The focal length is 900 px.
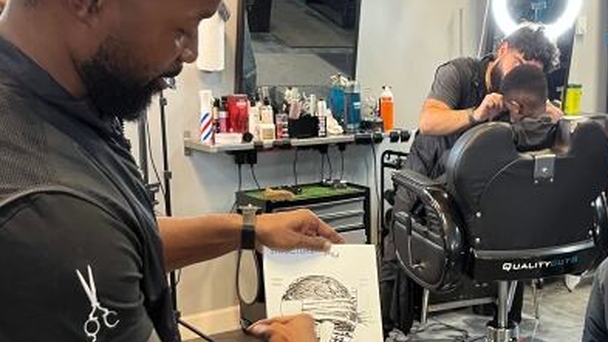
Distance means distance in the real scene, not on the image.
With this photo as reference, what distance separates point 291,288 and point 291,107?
115 inches

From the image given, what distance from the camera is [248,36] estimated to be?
4.53m

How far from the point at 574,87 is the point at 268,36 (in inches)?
88.6

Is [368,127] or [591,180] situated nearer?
[591,180]

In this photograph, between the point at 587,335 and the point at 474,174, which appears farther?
the point at 474,174

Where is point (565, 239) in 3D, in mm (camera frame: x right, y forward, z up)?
(934, 3135, -245)

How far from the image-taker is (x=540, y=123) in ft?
10.2

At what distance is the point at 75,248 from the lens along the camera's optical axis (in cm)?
90

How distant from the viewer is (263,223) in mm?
1689

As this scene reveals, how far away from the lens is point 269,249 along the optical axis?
1691mm

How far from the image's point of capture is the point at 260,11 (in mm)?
4518

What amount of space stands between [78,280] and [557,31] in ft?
16.3

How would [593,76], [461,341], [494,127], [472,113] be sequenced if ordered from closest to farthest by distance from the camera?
[494,127] < [472,113] < [461,341] < [593,76]

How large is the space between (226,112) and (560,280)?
8.00 feet

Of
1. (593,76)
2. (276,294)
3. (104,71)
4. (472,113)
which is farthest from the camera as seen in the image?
(593,76)

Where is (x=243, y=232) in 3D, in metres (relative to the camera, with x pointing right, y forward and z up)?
(-0.11, 1.65, -0.11)

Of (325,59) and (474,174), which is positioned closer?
(474,174)

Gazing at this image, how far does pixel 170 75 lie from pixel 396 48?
4.15 metres

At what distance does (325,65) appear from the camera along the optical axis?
4777 millimetres

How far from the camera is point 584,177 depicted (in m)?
3.10

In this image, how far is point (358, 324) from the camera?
1921 mm

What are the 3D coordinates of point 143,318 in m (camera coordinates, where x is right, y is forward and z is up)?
(-0.17, 0.96, -0.15)

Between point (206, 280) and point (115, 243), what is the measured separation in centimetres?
376
